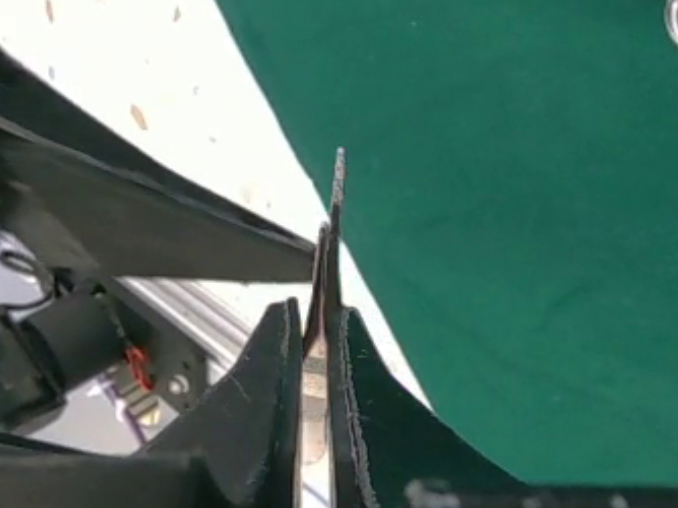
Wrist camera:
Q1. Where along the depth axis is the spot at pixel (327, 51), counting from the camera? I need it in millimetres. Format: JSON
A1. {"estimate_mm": 348}

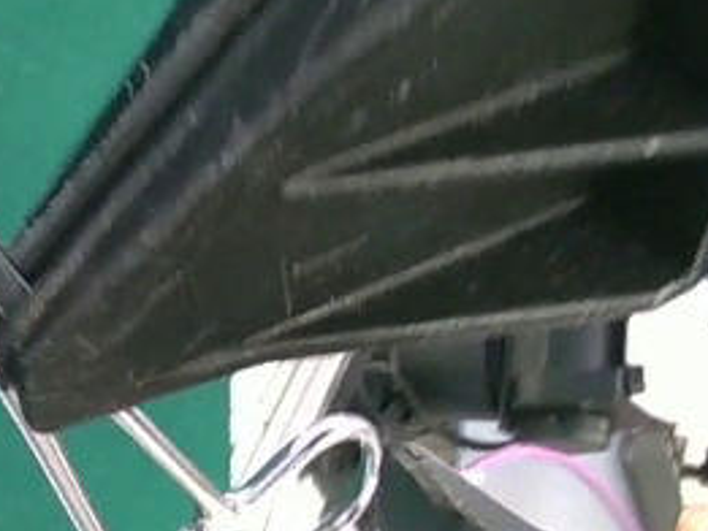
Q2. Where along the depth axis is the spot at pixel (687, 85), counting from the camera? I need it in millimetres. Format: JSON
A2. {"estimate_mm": 118}

